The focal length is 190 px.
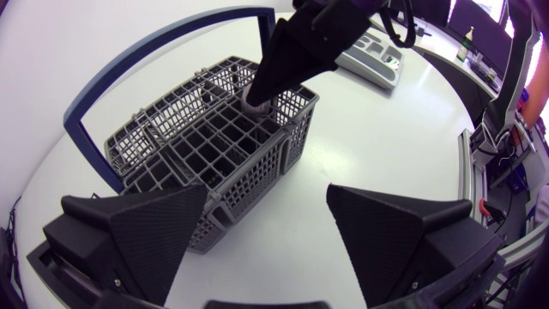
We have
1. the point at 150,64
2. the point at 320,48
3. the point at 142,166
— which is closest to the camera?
the point at 320,48

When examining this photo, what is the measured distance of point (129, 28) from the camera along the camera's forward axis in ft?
1.29

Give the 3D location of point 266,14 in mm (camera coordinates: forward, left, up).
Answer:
(162, 0, 123)

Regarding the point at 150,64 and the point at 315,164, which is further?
the point at 150,64

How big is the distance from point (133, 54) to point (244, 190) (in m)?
0.15

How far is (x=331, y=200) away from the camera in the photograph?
10.3cm

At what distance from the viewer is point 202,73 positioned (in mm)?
234

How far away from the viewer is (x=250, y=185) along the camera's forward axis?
19.3 cm

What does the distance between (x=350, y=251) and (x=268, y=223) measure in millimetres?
174

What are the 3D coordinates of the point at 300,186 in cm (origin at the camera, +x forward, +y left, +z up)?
(27.0, -4.9, -6.6)

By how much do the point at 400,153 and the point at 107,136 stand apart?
603 mm

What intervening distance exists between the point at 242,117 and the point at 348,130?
22.4 cm

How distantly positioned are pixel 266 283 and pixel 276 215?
0.308ft

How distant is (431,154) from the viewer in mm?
296

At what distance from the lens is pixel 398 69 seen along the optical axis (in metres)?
0.43

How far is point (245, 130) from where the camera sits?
0.626 ft

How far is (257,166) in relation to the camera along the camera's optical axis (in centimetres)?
17.9

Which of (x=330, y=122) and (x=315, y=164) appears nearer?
(x=315, y=164)

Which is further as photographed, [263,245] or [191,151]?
[263,245]

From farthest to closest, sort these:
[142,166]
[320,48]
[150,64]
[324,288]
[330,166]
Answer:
[150,64], [330,166], [324,288], [142,166], [320,48]

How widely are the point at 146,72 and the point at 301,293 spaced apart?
62.4cm

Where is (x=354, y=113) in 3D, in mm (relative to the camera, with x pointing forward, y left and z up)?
(358, -176, 53)

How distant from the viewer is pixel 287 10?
37.27 inches
